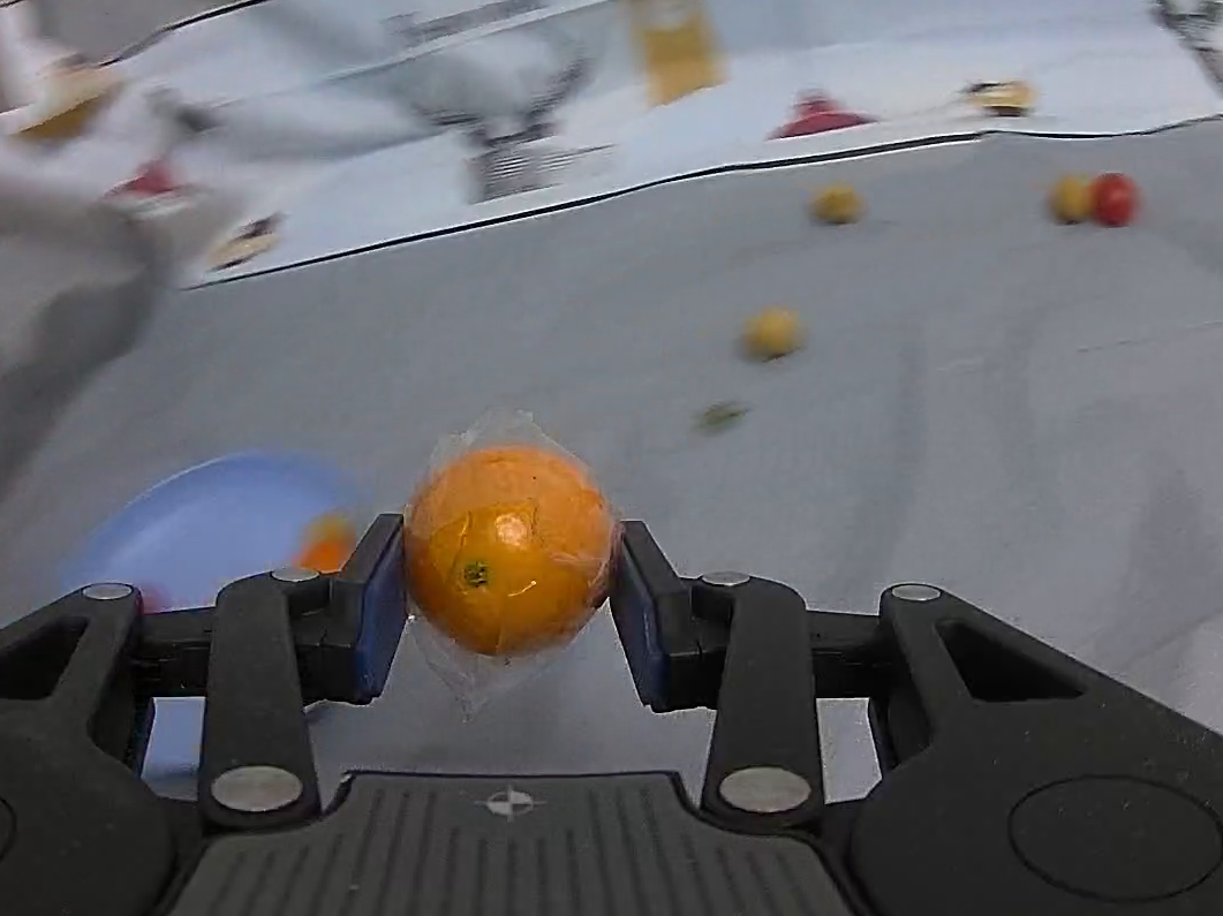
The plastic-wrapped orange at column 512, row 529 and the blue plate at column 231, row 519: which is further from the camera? The blue plate.
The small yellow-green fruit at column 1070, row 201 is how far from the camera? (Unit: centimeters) Approximately 44.7 cm.
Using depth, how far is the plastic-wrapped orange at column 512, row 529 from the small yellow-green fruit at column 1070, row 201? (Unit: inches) Approximately 19.1 in.
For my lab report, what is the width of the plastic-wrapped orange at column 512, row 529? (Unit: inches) Approximately 1.2 in.
